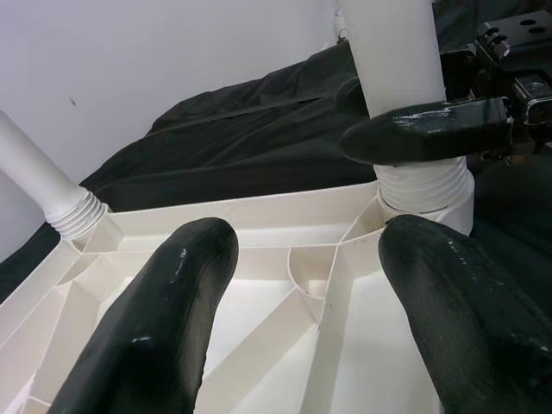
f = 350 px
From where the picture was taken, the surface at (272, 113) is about 0.473 meters away.
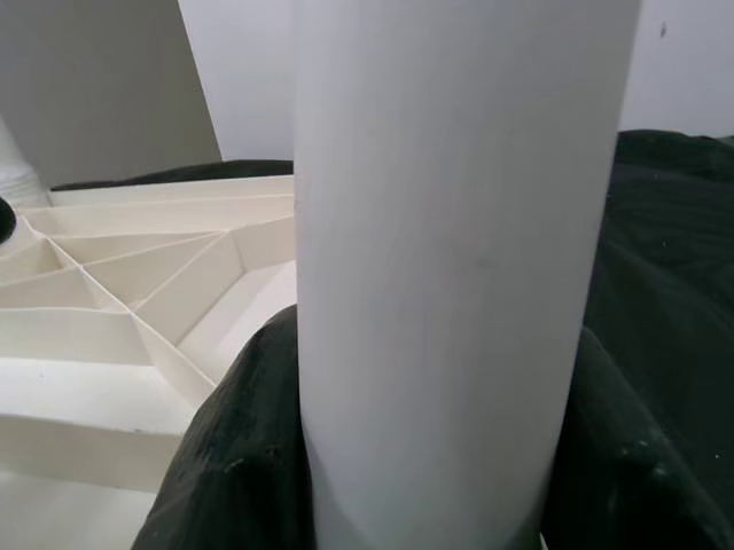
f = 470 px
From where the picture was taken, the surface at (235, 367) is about 0.068 meters away.
